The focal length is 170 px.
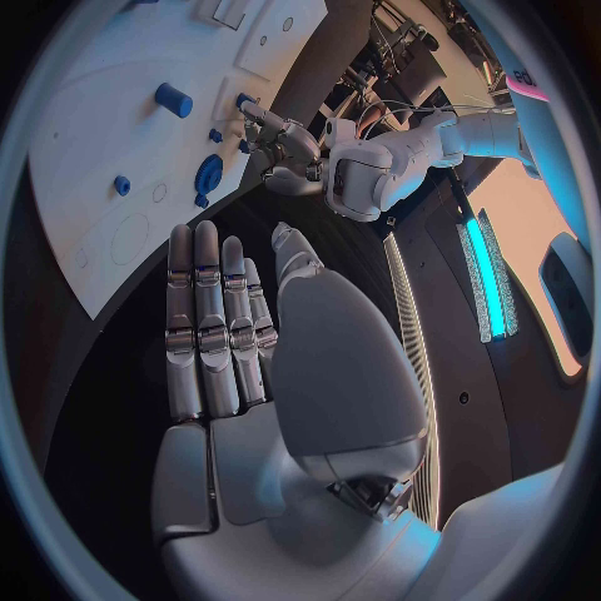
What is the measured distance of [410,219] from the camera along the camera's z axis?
2.266m

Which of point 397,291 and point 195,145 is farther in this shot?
point 397,291

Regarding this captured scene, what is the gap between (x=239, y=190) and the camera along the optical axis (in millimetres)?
418

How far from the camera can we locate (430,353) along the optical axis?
3.761ft

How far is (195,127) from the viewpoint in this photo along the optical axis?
147mm

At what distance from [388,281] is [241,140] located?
2.191 meters

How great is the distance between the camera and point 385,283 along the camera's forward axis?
1.885m

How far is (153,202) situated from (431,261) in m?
2.258

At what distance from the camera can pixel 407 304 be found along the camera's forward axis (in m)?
1.619

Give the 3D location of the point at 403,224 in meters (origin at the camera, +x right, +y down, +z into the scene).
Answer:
(1.791, -1.006, 2.364)

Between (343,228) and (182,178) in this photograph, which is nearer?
(182,178)

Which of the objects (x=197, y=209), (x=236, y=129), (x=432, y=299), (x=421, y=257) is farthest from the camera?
(x=421, y=257)

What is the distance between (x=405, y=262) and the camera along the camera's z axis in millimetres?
1961

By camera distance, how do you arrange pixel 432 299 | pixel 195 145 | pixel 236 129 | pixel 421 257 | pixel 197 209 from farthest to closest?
pixel 421 257
pixel 432 299
pixel 197 209
pixel 236 129
pixel 195 145

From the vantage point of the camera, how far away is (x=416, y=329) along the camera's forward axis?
1380mm

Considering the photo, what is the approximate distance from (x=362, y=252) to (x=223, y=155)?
5.959ft

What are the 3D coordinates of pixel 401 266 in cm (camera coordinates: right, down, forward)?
(142.0, -37.0, 200.1)

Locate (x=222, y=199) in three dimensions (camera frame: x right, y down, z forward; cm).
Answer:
(-17.7, -19.4, 35.6)

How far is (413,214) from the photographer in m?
2.233

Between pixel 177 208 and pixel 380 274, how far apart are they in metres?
2.057

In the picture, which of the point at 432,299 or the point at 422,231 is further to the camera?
the point at 422,231

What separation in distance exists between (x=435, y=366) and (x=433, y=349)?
12.3 cm

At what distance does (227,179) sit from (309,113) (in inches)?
16.06
